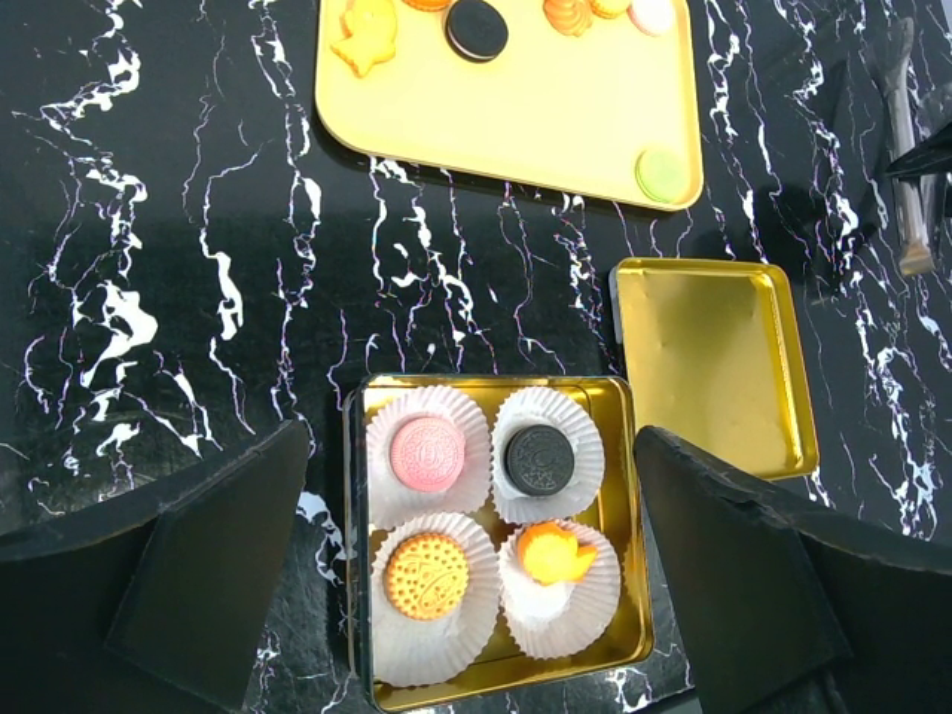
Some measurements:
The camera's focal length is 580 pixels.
My fingers vs the gold tin located at (626, 643): how far apart, left to right?
A) 9.3 cm to the right B) 9.3 cm to the left
A
By how much should the gripper move forward to bring its tips level with the black cookie located at (540, 460)?
A) 11.1 cm B) 5.5 cm
A
how far forward along the gripper's pointing direction is the gold tin located at (626, 643) relative to the finger tips
A) 6.9 cm B) 3.3 cm C) 14.3 cm D) 1.6 cm
D
Relative to my fingertips, how far to the side is the black cookie located at (540, 460)?
A) 4.1 cm to the left B) 4.1 cm to the right
B
Left or right of the claw is the orange cookie located at (427, 571)?
A) right B) left
B
The orange cookie located at (427, 571) — how far ahead of the fingertips along the approach axis?
A) 12.1 cm B) 2.4 cm C) 7.1 cm D) 4.1 cm
D
